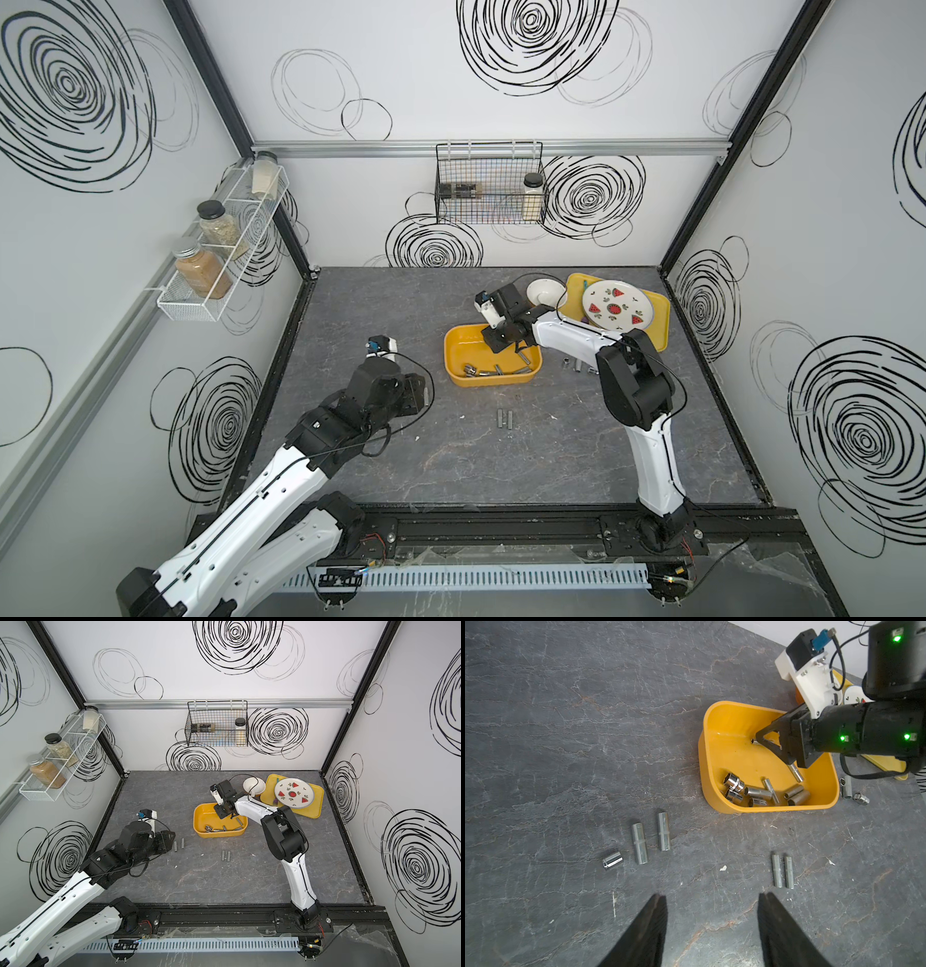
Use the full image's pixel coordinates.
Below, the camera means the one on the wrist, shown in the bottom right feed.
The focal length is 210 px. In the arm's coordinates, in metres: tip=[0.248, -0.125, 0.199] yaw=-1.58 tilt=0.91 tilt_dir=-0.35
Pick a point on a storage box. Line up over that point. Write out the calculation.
Storage box: pixel (740, 713)
Going straight down, the gripper lands at: (652, 882)
Error right in the picture ≈ 0.113 m
Error up in the picture ≈ 0.240 m
Picture right, in the arm's axes = (cos(yaw), sin(yaw)) = (cos(-1.58), sin(-1.58)) = (-0.009, -1.000)
Picture up, in the arm's axes = (-sin(yaw), cos(yaw)) = (1.000, -0.009)
Move = error right × picture right + error up × picture up = 0.113 × (-0.009, -1.000) + 0.240 × (1.000, -0.009) = (0.239, -0.115) m
New position = tip + move = (0.248, -0.125) + (0.239, -0.115) = (0.487, -0.240) m
Length of the move = √(0.239² + (-0.115)²) = 0.265 m
Lined up before moving (within 0.02 m)? 0.265 ≥ 0.02, so no
